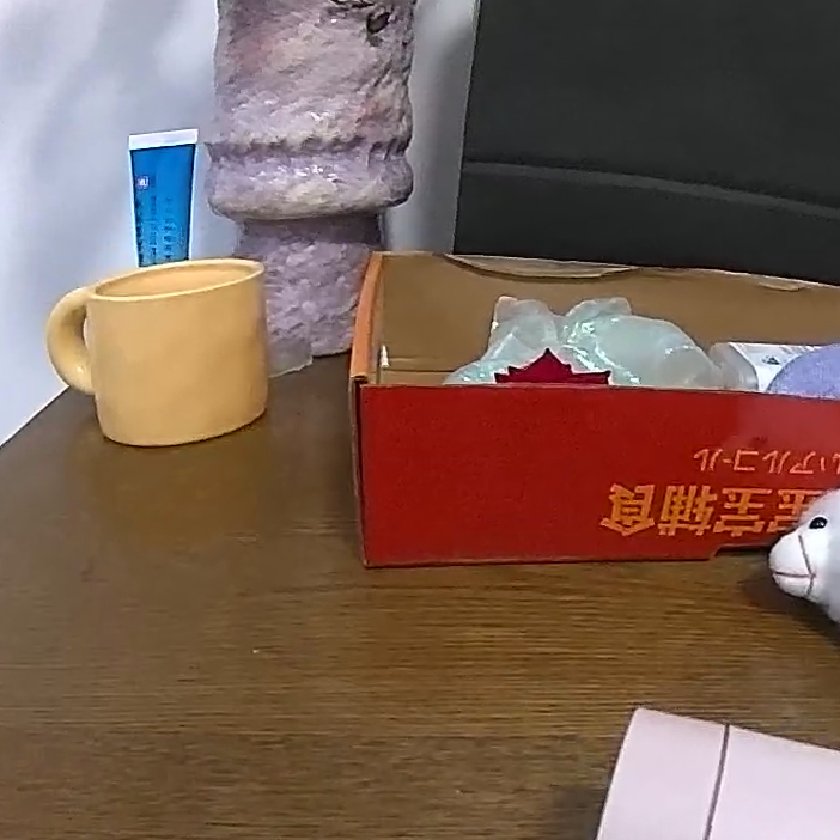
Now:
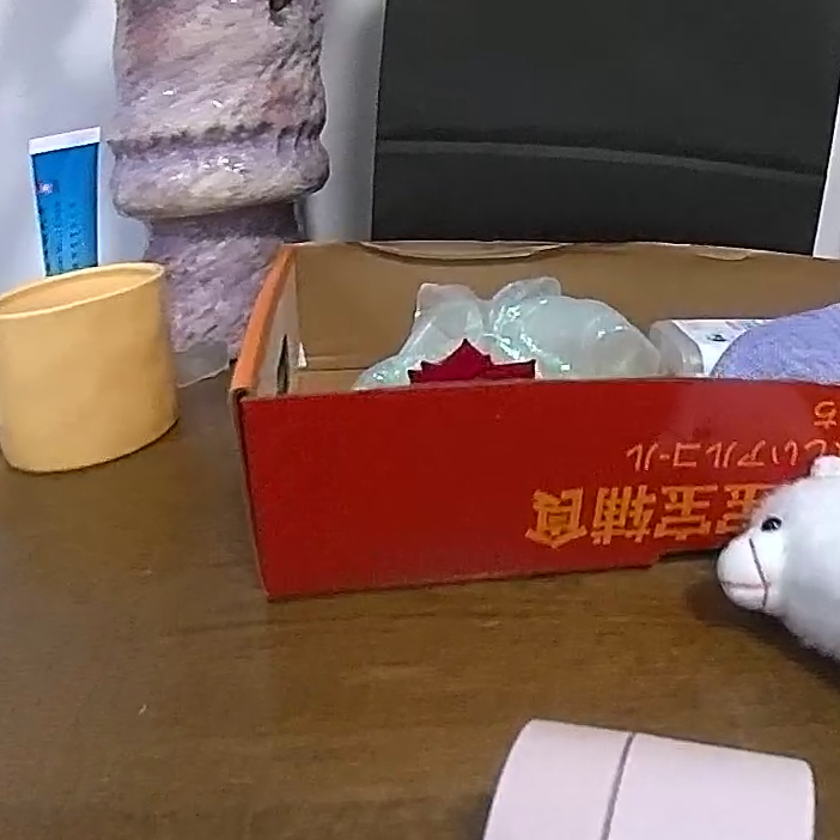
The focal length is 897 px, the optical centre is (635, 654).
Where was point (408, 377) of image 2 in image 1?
[496, 380]
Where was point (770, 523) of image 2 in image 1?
[816, 522]
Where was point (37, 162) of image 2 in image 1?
[135, 157]
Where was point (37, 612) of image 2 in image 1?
[147, 567]
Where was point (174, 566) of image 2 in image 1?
[276, 535]
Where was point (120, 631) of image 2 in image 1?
[229, 587]
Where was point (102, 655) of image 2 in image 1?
[213, 606]
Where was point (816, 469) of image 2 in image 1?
out of view
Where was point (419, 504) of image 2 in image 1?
[511, 489]
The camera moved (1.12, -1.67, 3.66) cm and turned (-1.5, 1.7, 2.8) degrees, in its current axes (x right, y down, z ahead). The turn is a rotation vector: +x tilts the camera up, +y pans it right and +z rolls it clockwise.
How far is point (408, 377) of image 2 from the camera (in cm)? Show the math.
Same point in image 1: (496, 380)
Lens distortion: too large to triangulate
Depth: about 33.6 cm
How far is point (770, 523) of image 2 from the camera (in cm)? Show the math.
Same point in image 1: (816, 522)
Lens distortion: small
Without the rotation = (816, 522) rotated by (1.5, -1.7, -2.8) degrees = (782, 491)
Parallax in y = 491 - 523 = -32 px
Pixels from centre = 491 - 654 = -163 px
Depth = (focal length * move down - pixels from centre * move ahead) / parallax = (897 * (-1.67) - (-163) * 3.66) / (-32) = (-1497.99 - (-596.58)) / (-32) = -901.41 / (-32) = 28.2 cm
